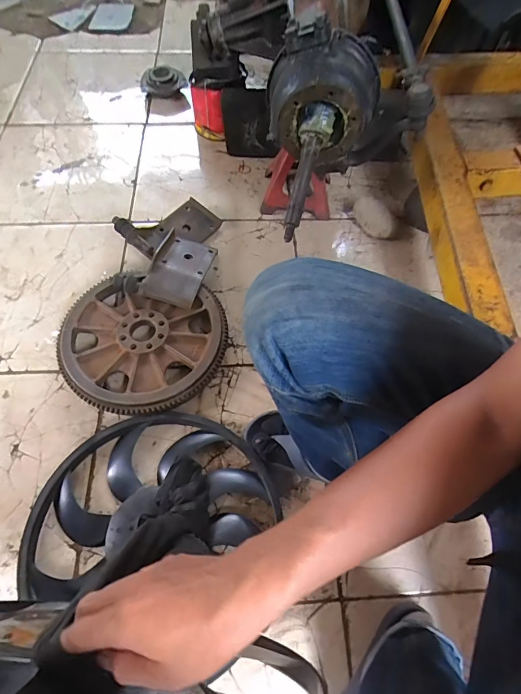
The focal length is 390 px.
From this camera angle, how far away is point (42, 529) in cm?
63.0

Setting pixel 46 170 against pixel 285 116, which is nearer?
pixel 285 116

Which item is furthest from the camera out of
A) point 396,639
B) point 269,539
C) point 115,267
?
point 115,267

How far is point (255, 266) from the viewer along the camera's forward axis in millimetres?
925

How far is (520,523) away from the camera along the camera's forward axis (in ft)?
1.208

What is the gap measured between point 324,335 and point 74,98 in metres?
1.244

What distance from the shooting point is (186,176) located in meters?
1.036

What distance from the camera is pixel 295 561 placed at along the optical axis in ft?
0.849

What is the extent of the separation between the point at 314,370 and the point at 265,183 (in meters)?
0.826

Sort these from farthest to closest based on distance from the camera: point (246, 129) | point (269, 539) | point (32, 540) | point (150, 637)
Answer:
point (246, 129), point (32, 540), point (269, 539), point (150, 637)

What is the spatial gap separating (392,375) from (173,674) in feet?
0.860

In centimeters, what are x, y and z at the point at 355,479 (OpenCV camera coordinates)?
(7.2, 10.1, 29.9)

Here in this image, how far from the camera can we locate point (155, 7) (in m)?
1.381

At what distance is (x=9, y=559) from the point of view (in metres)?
0.612

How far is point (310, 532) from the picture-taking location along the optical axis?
269 millimetres

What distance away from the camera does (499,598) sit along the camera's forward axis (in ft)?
1.150

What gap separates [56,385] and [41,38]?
4.071ft

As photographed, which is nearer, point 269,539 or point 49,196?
point 269,539

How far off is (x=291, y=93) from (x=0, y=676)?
0.738m

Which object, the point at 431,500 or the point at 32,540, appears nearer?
the point at 431,500

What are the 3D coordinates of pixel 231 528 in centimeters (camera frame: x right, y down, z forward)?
(-4.7, 29.3, 63.1)

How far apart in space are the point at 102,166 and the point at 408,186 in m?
0.816

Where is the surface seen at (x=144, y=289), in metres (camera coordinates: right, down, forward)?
(-0.232, -0.116, 0.785)
